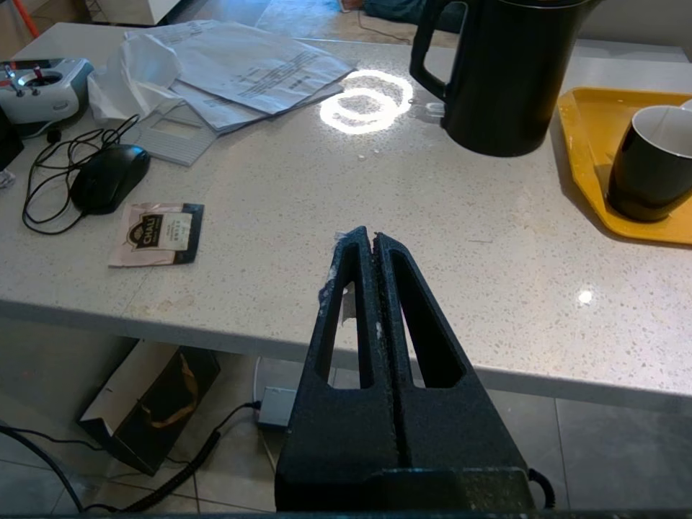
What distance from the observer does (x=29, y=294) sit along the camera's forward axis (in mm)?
457

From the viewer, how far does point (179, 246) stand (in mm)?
495

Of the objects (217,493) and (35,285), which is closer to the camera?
(35,285)

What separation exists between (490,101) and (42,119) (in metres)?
0.574

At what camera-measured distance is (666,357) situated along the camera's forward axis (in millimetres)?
426

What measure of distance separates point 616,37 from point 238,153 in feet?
6.751

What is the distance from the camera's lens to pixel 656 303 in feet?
1.522

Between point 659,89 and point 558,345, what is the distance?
51.4 centimetres

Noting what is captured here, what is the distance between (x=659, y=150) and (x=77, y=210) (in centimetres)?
61.7

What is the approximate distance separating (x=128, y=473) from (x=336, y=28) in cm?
231.8

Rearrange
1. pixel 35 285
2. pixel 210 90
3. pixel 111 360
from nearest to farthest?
pixel 35 285 < pixel 210 90 < pixel 111 360

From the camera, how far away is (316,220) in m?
0.530

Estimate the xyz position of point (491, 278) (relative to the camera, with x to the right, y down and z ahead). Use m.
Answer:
(0.147, 0.019, 0.481)

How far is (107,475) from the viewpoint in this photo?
1.121 m

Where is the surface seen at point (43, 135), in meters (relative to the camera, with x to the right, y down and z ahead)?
(-0.408, -0.167, 0.614)

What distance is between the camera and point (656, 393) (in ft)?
1.335

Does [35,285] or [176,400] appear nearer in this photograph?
[35,285]

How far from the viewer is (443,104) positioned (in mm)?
631

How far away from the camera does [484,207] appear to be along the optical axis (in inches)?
21.58

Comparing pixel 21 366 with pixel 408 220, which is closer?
pixel 408 220

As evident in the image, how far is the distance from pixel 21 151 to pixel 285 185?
1.163 feet

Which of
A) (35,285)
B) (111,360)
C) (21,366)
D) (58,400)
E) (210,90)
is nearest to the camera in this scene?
(35,285)

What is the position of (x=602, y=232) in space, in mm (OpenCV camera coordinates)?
(281, -30, 524)
